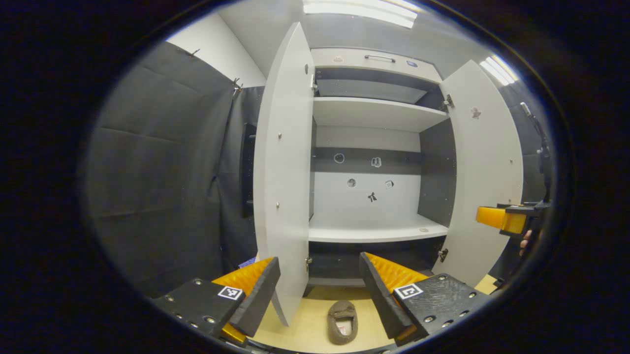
The spot at pixel (271, 255) is at a depth of 161 millimeters.
The spot at pixel (309, 285) lies at roughly 386 millimeters from the camera.
Of the spot at pixel (311, 73) and the spot at pixel (358, 126), the one farther from the camera is the spot at pixel (358, 126).
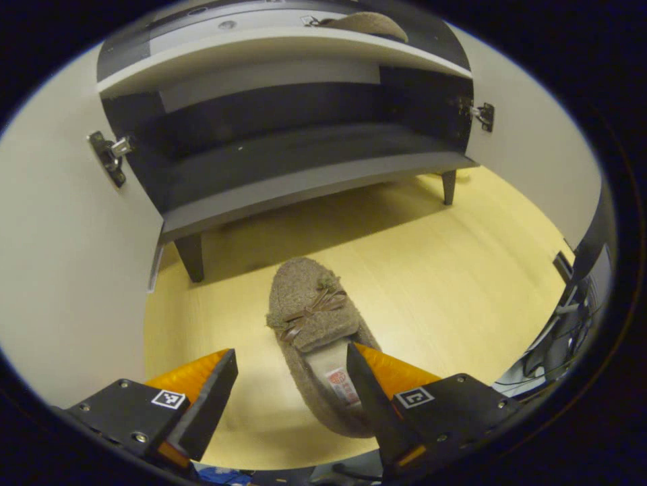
The spot at pixel (409, 335) is at a depth of 206 millimeters.
The spot at pixel (163, 335) lies at roughly 184 millimeters from the camera.
Of the spot at pixel (330, 243) and the spot at pixel (261, 308), the one farther from the camera is the spot at pixel (330, 243).
